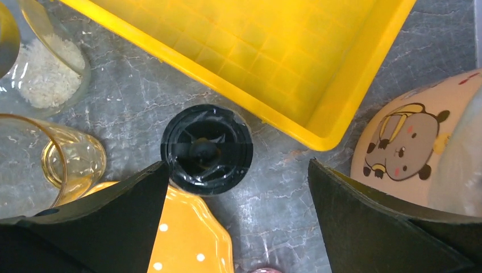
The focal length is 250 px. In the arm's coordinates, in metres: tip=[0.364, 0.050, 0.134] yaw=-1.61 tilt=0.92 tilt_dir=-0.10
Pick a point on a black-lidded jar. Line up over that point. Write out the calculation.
Black-lidded jar: pixel (206, 143)
Where the gripper would land: (236, 163)
Offset right in the image ≈ -0.019 m
Offset up in the image ≈ 0.013 m
Image right, in the arm's axes = (cos(yaw), sin(yaw)) = (cos(-1.61), sin(-1.61)) = (-0.039, -0.999)
Image up, in the arm's axes = (-sin(yaw), cos(yaw)) = (0.999, -0.039)
Move = offset right × image right + offset up × image up = -0.019 × (-0.039, -0.999) + 0.013 × (0.999, -0.039) = (0.014, 0.018) m
Goal = tip + move = (0.364, 0.050) + (0.014, 0.018) = (0.378, 0.068) m
Length of the move = √(0.014² + 0.018²) = 0.023 m
Lined up before moving (within 0.02 m)? 0.023 ≥ 0.02, so no
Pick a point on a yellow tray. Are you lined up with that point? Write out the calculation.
Yellow tray: pixel (286, 54)
Where the gripper would land: (236, 163)
Offset right in the image ≈ 0.066 m
Offset up in the image ≈ 0.115 m
Image right, in the arm's axes = (cos(yaw), sin(yaw)) = (cos(-1.61), sin(-1.61)) = (-0.039, -0.999)
Image up, in the arm's axes = (-sin(yaw), cos(yaw)) = (0.999, -0.039)
Move = offset right × image right + offset up × image up = 0.066 × (-0.039, -0.999) + 0.115 × (0.999, -0.039) = (0.112, -0.070) m
Goal = tip + move = (0.364, 0.050) + (0.112, -0.070) = (0.476, -0.020) m
Length of the move = √(0.112² + (-0.070)²) = 0.132 m
Lined up (within 0.02 m)? 0.132 ≥ 0.02, so no
